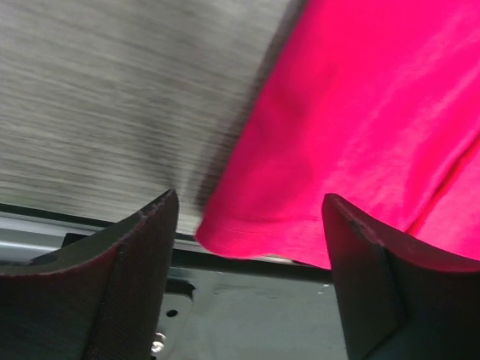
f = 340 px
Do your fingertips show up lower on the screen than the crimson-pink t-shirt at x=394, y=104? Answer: Yes
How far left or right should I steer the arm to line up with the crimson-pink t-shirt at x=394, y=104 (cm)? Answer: Right by 6.6 cm
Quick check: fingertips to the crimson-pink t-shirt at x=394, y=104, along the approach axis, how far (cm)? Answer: 3.7 cm
